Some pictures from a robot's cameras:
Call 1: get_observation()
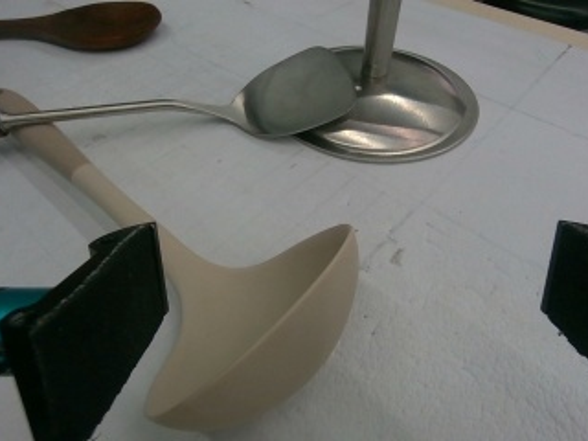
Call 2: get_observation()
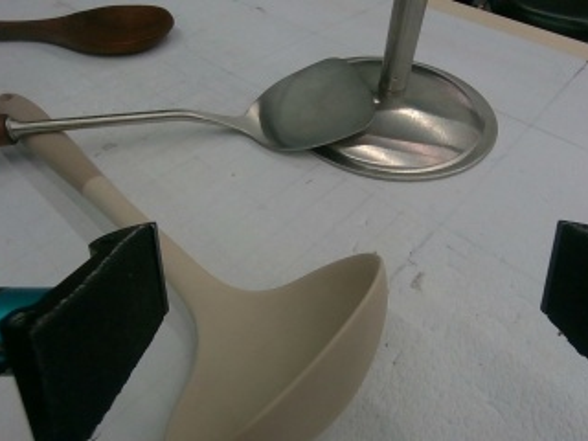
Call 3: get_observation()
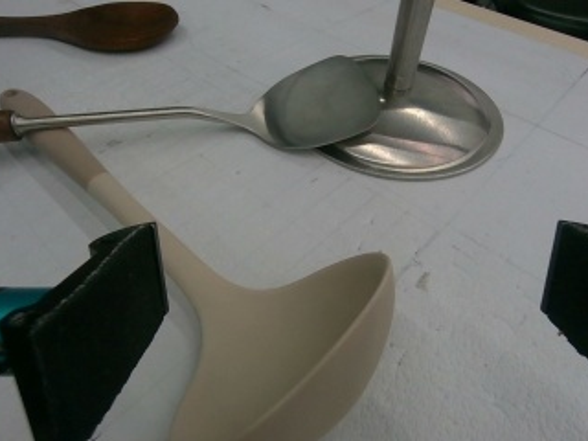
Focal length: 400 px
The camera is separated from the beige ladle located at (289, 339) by 14.0cm.
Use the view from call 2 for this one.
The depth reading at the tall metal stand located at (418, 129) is 24.8cm.
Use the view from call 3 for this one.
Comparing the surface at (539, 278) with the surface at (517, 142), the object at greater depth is the surface at (517, 142).
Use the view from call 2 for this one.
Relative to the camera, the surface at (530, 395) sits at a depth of 14.9cm.
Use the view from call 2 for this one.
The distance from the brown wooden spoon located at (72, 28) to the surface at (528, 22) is 100.7cm.
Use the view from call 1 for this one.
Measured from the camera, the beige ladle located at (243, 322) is 15.1cm away.
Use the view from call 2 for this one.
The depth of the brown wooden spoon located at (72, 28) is 34.1cm.
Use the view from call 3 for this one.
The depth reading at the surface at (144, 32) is 33.9cm.
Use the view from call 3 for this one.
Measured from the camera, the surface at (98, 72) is 31.1cm away.
